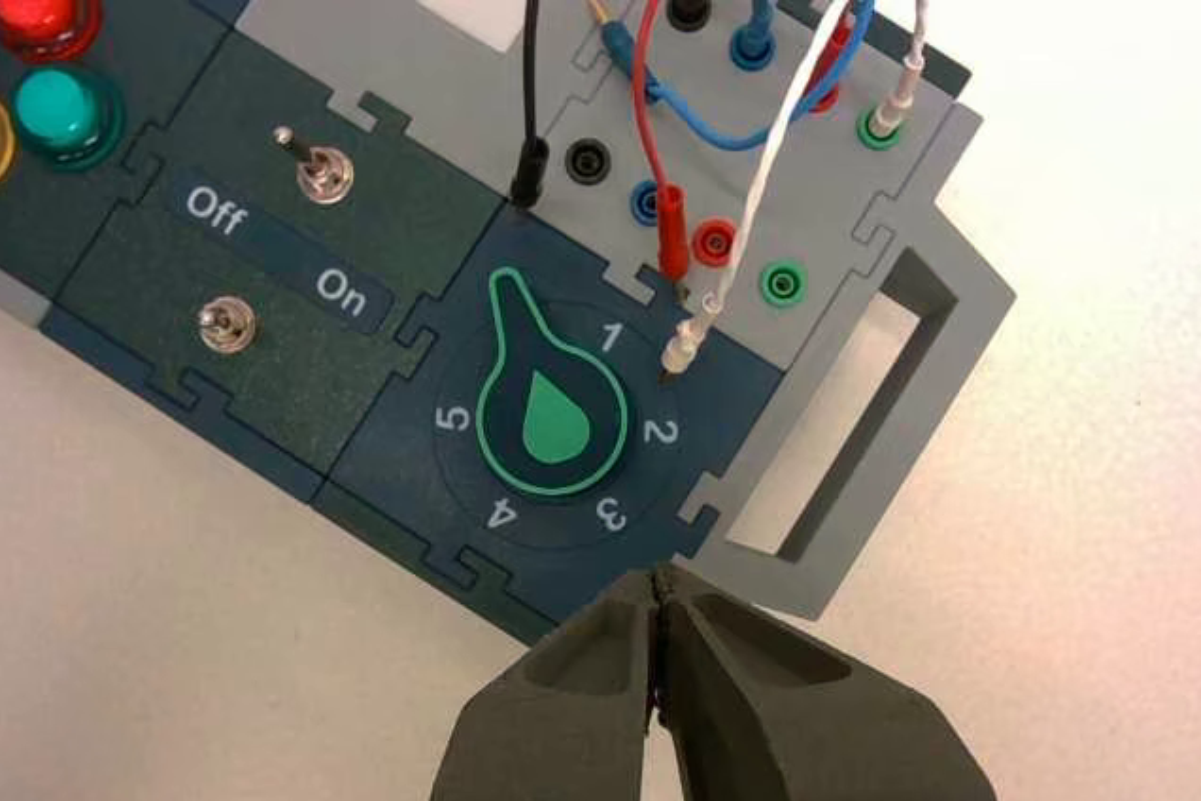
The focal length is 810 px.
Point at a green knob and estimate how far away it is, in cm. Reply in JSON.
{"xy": [548, 418], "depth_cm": 21.8}
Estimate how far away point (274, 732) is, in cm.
32.1
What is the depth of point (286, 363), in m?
0.24
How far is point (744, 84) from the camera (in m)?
0.24
